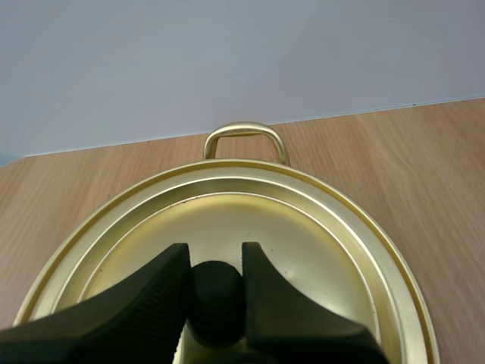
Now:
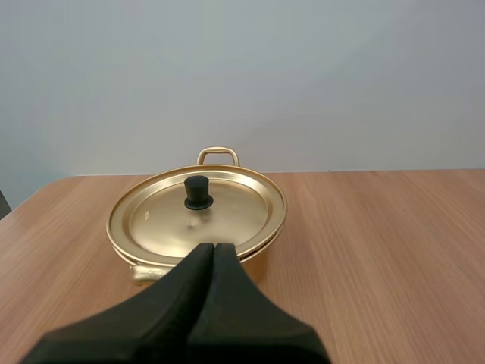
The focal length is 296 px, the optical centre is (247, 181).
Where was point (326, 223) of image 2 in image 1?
[439, 233]
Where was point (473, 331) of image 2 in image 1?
out of view
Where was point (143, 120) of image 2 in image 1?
[92, 61]
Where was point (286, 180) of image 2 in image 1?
[346, 134]
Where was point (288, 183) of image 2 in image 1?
[351, 141]
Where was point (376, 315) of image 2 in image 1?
out of view
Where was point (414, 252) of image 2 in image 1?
out of view
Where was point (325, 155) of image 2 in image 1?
[412, 82]
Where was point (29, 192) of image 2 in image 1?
out of view
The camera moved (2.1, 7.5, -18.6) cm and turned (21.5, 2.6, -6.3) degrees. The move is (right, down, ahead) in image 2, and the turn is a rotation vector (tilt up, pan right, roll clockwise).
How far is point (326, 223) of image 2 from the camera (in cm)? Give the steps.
In image 1: (439, 233)
Lens distortion: small
Corrected for the turn = (439, 233) rotated by (-21.5, -2.6, 6.3) degrees = (436, 383)
Parallax in y = 383 - 223 = 160 px
Pixels from centre = 383 - 181 = 202 px
Depth = (focal length * move down - pixels from centre * move ahead) / parallax = (296 * 7.5 - 202 * (-18.6)) / 160 = (2220 - (-3757.2)) / 160 = 5977.2 / 160 = 37.4 cm
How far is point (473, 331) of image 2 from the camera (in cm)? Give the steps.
In image 1: out of view, so can't triangulate
Estimated depth: about 24.0 cm
